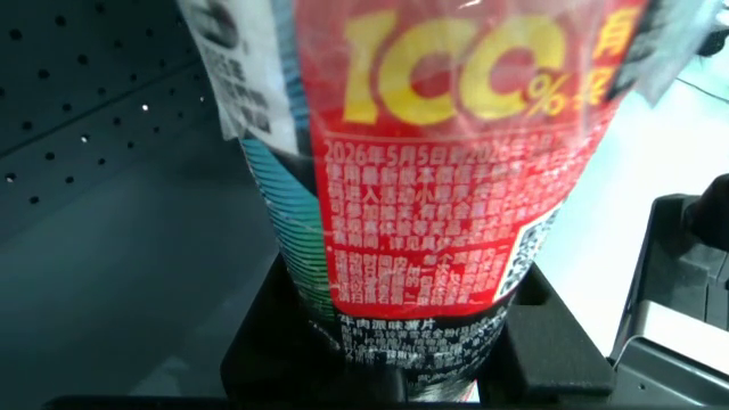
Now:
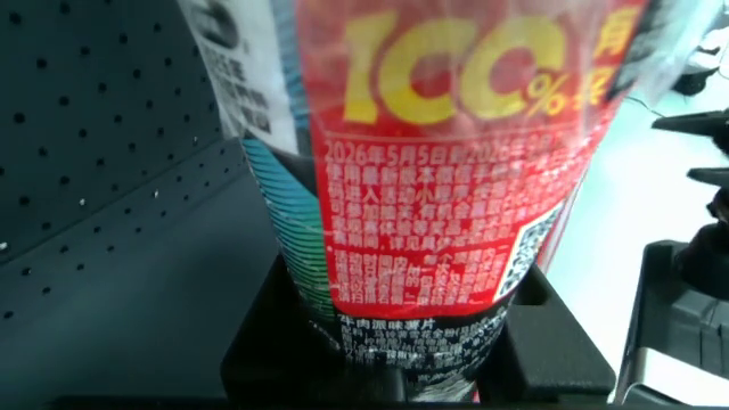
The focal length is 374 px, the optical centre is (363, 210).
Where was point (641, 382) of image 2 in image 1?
[641, 334]
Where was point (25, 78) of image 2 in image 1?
out of view
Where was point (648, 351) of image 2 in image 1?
[650, 304]
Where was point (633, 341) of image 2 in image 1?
[636, 294]
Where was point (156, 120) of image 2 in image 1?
[112, 29]
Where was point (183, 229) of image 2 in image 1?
[154, 162]
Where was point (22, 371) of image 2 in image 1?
out of view
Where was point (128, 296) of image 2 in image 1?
[90, 230]
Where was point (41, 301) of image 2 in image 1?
out of view
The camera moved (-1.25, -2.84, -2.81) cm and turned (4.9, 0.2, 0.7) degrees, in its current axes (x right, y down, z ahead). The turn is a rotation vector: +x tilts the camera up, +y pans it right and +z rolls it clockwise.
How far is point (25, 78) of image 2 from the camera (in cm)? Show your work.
Match in image 1: out of view, so can't triangulate
Estimated depth ≈ 20.9 cm
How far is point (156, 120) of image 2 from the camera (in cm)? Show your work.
Match in image 1: (112, 29)
Lens distortion: small
Without the rotation = (112, 29) rotated by (-4.9, -0.2, -0.7) degrees = (117, 70)
Shift in y = 70 − 120 = -50 px
Pixels from centre = 70 − 210 = -140 px
Depth = (focal length × move down − pixels from centre × move ahead) / shift = (374 × (-2.84) − (-140) × (-2.81)) / (-50) = (-1062.16 − 393.4) / (-50) = -1455.56 / (-50) = 29.1 cm
